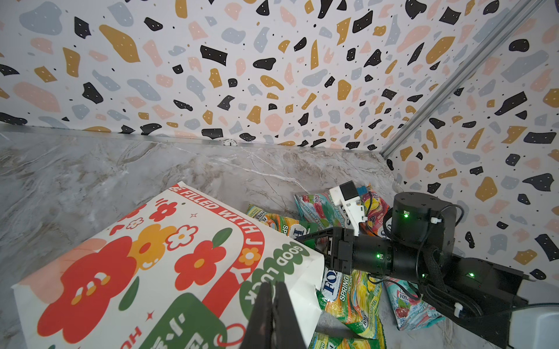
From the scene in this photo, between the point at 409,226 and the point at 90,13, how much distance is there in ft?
1.88

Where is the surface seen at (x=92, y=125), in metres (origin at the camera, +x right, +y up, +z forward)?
(-0.425, 0.128, 0.454)

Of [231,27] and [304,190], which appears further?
[304,190]

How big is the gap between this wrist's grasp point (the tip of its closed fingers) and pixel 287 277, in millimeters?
21

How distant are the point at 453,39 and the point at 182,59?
0.65m

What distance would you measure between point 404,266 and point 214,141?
0.51 metres

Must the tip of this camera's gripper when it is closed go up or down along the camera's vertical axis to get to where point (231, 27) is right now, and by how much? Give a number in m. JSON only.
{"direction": "up", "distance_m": 0.331}

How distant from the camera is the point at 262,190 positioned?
500 mm

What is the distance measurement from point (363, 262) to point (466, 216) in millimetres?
506

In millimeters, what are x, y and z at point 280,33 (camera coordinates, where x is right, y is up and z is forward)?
(9, 289, 400)

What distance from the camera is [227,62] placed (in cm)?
41.9

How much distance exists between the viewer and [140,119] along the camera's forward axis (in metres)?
0.47

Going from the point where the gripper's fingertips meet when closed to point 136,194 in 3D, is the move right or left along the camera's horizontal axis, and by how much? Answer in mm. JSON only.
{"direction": "left", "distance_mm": 283}

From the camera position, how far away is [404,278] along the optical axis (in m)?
0.29

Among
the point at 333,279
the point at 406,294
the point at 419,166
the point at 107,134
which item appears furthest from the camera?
the point at 419,166

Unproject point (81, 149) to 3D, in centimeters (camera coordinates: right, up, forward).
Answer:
(-41.3, 6.9, 41.4)

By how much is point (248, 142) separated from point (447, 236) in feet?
1.64

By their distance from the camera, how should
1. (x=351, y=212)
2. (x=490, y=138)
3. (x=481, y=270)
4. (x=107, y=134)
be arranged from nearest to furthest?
(x=481, y=270) → (x=351, y=212) → (x=107, y=134) → (x=490, y=138)

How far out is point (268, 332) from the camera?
0.07 metres

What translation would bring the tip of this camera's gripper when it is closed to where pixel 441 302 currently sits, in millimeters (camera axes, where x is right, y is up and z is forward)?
(203, -83, 144)

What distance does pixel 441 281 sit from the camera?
245mm

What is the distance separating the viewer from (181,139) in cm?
52.1

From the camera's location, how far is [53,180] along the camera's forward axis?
36.7 cm

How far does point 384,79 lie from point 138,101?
624mm

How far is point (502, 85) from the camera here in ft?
1.67

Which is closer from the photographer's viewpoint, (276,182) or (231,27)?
(231,27)

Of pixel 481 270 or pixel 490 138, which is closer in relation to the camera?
pixel 481 270
